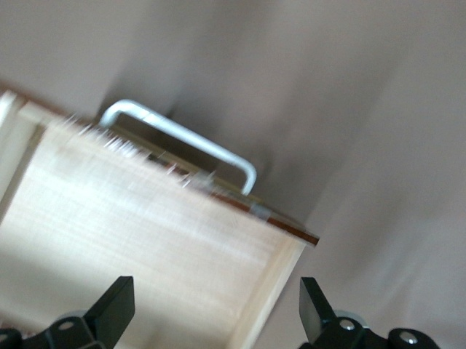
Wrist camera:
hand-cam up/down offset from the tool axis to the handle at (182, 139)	Up 4 in
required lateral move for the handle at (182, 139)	Left
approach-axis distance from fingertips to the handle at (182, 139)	11 in
